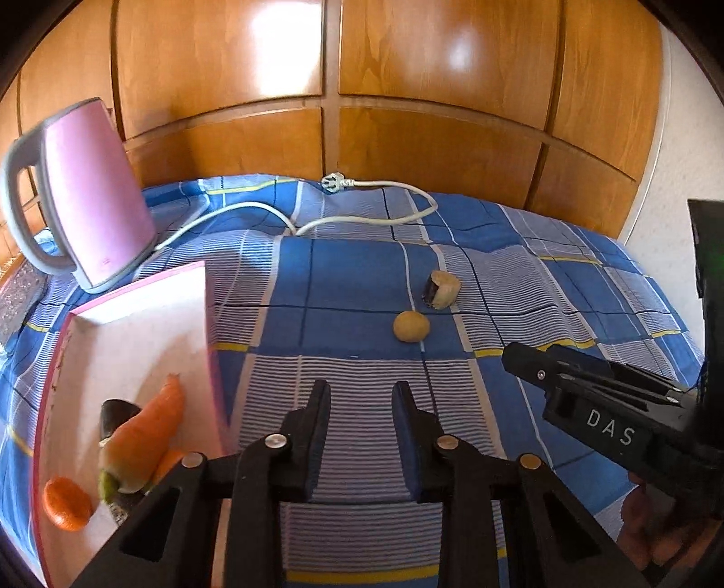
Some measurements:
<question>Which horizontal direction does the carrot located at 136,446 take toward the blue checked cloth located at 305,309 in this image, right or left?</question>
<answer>right</answer>
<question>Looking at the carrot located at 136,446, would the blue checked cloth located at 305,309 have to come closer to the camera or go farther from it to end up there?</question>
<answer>closer</answer>
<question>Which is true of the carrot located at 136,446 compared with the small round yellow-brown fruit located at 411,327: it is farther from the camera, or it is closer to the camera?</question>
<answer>closer</answer>
